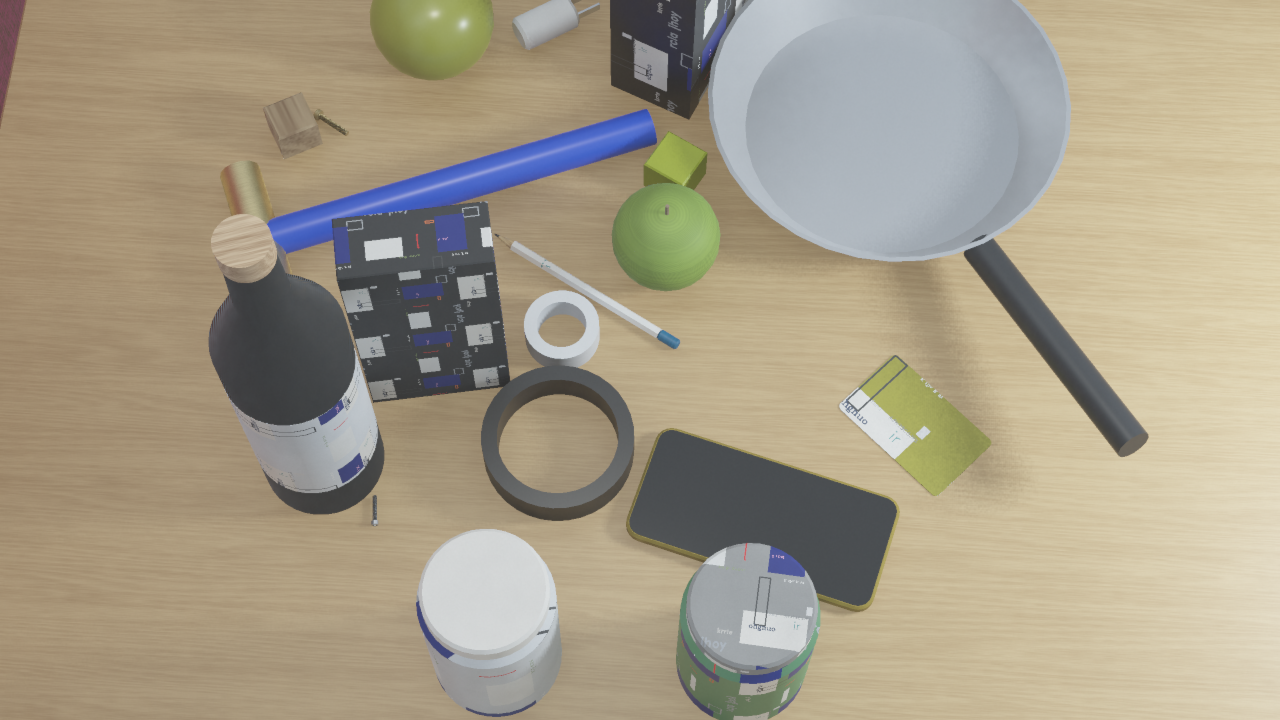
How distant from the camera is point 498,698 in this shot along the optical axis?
1.153 m

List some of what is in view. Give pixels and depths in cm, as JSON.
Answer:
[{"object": "pencil", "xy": [591, 292], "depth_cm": 130.5}, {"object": "pan", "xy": [907, 143], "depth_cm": 135.5}]

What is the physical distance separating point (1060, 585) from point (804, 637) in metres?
0.220

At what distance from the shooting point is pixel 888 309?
1.310 m

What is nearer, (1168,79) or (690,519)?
(690,519)

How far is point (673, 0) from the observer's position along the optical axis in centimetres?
124.6

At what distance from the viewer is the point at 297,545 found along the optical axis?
1.242 metres

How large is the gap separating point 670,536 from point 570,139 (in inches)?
11.02

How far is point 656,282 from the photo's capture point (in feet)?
4.189

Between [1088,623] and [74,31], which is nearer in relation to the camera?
[1088,623]

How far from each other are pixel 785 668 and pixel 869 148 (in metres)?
0.407

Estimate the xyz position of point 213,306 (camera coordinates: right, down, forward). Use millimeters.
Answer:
(-279, -35, 1307)

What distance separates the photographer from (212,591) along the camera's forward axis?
4.033 feet

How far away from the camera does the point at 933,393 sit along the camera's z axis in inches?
50.60

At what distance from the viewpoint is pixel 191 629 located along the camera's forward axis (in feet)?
4.001

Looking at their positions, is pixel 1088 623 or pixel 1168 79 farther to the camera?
pixel 1168 79

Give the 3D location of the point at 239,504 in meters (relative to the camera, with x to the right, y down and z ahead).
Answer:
(-0.251, 0.090, 1.252)

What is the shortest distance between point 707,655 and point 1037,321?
1.037 feet
